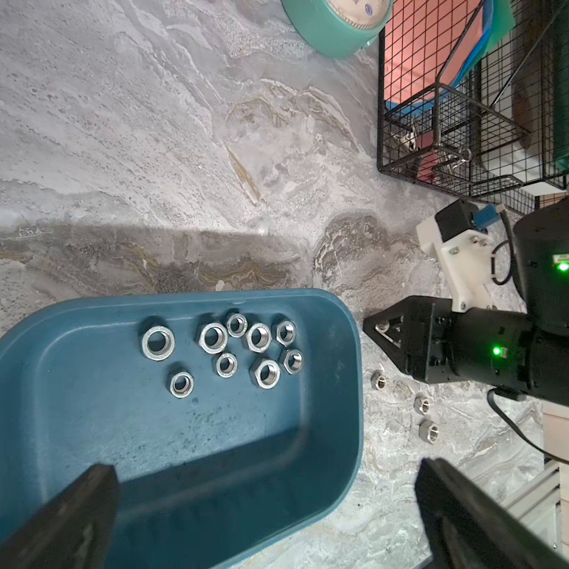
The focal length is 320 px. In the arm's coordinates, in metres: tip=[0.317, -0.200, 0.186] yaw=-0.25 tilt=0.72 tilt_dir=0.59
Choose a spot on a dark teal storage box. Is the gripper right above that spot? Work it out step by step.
Dark teal storage box: at (117, 418)
Going straight down, the gripper lands at: (154, 372)
Error right in the picture ≈ -0.025 m
Error up in the picture ≈ -0.028 m
Picture right, in the arm's axes = (cos(yaw), sin(yaw)) = (cos(-0.25), sin(-0.25)) = (0.969, -0.247)
Picture up, in the arm's axes = (-sin(yaw), cos(yaw)) = (0.247, 0.969)
Move = error right · picture right + error up · picture up = -0.025 · (0.969, -0.247) + (-0.028) · (0.247, 0.969) = (-0.031, -0.021) m
Goal = tip + move = (0.317, -0.200) + (-0.031, -0.021) = (0.286, -0.221) m
Distance to move = √((-0.031)² + (-0.021)²) = 0.037 m
Lined up (within 0.02 m)? 0.037 ≥ 0.02, so no
